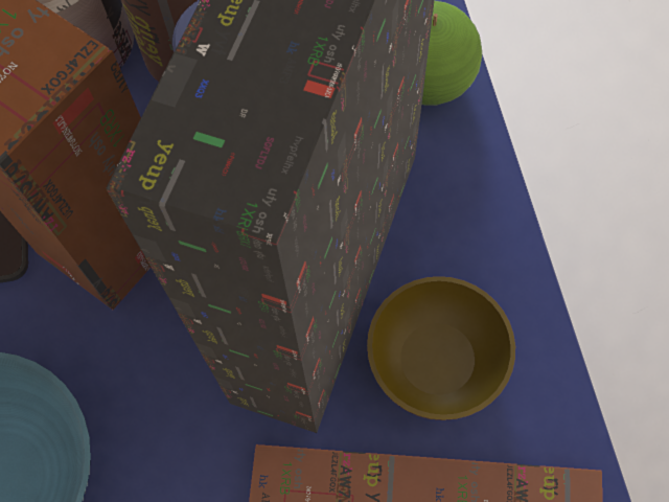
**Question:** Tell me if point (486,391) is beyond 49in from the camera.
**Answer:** no

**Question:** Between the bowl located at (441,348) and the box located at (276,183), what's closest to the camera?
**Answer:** The box is nearer the lens.

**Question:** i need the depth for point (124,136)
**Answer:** About 18.8in.

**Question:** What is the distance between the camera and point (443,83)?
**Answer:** 23.4in or so.

